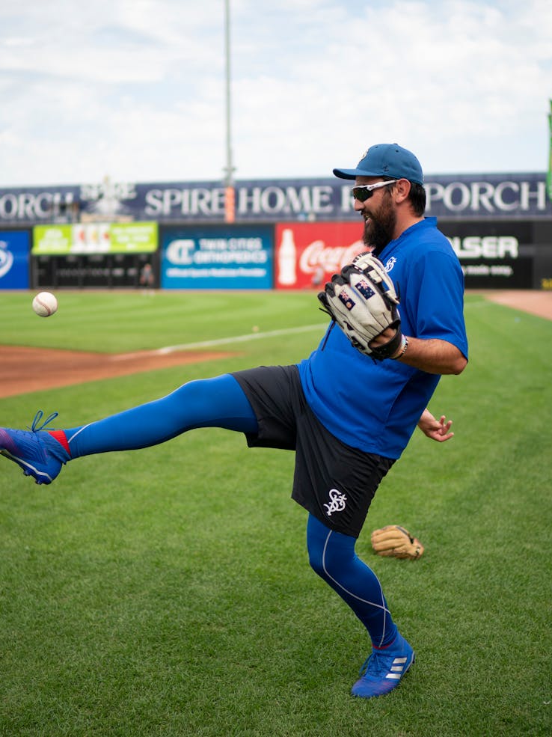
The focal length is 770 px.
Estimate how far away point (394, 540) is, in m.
4.64
